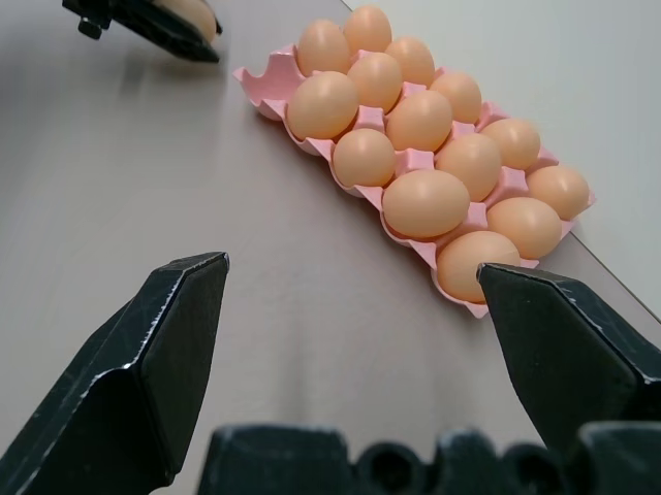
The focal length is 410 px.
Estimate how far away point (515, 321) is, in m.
0.087
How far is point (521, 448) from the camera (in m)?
0.052
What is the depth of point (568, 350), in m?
0.069
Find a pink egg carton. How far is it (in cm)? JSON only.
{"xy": [270, 90], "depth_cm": 30.5}
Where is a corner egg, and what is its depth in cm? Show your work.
Pixel: (322, 107)
Opposite edges: (287, 106), (357, 104)
Apparent size = √((357 - 287)² + (106 - 104)²) = 70 px
Actual size ≈ 4.5 cm
Distance from the camera = focal length × actual size / apparent size = 410 × 4.5 / 70 = 26.4 cm
